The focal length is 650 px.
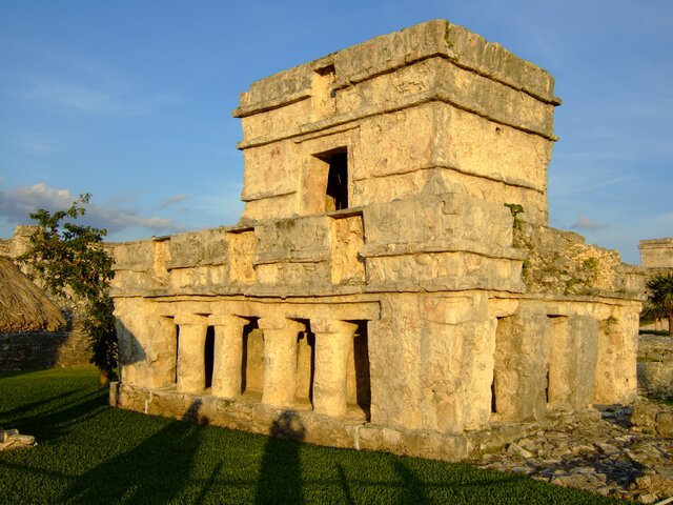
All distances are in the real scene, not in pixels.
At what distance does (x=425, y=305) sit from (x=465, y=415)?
1191 millimetres

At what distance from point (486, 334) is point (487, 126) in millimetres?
3225

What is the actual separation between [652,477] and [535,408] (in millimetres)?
2308

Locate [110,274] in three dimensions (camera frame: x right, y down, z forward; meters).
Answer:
(-4.89, 0.47, 14.15)

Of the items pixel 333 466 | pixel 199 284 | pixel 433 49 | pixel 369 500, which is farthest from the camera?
pixel 199 284

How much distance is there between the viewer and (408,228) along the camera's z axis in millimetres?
6938

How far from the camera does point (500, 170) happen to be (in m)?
9.11

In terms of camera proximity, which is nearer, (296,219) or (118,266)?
(296,219)

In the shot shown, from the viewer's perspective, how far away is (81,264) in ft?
45.6

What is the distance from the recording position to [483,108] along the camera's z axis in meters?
8.70

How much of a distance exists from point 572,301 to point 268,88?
5633 millimetres

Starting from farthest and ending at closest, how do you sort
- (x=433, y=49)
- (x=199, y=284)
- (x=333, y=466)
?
(x=199, y=284) → (x=433, y=49) → (x=333, y=466)

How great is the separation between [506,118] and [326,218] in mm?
3131

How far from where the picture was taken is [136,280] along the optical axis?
10.6 metres

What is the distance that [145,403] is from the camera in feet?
33.7

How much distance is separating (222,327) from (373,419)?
3.08 meters

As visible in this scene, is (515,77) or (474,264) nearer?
(474,264)

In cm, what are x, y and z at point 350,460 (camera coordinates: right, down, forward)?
(14, 207, 649)

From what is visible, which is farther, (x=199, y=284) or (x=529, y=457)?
(x=199, y=284)

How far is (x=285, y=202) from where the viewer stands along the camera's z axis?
9.91 meters

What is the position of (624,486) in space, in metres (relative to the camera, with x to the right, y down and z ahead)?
(2.47, 2.01, 5.61)

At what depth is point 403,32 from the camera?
8586 mm

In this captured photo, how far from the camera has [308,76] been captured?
977 cm
